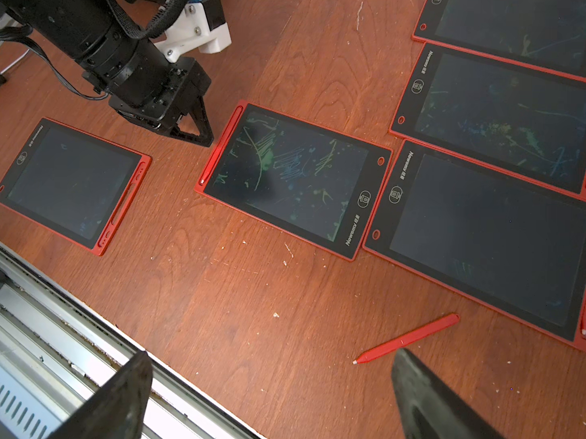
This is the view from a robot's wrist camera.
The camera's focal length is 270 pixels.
If the hand keeps moving straight where it points, how far until the fingertips are level with the red stylus? No need to be exact. Answer in a sentence.
The forward distance from the fingertips along the gripper's axis to the red stylus is 134mm.
Figure out the distance from the fingertips to the tablet seen at <290, 171>. No need to be exact. Answer in a sentence.
The distance from the fingertips to the tablet seen at <290, 171> is 269mm.
Tell me which way, left or right, the TCP should go for the red stylus. Answer in a sentence.
Compared with the jaws, the red stylus is off to the right.
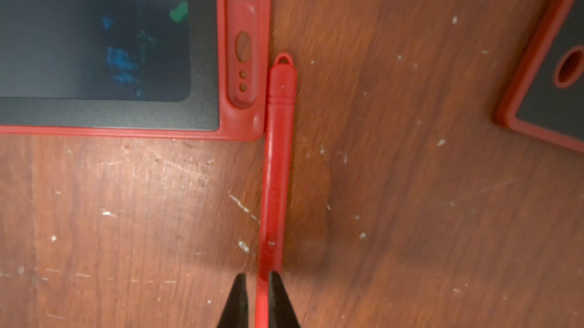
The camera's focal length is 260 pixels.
If the hand keeps moving straight where it points, how far until the fingertips are level with the tablet seen at <64, 15>? No need to be exact. Answer in a sentence.
The forward distance from the fingertips along the gripper's axis to the tablet seen at <64, 15> is 24mm.
Figure out the distance from the fingertips to the red stylus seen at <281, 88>. No need to be exact. Answer in a sentence.
The distance from the fingertips to the red stylus is 67mm.
Tell me which way, left or right, the TCP should go for the tablet seen at <64, 15>. Answer in a sentence.
Compared with the jaws, the tablet seen at <64, 15> is off to the left.
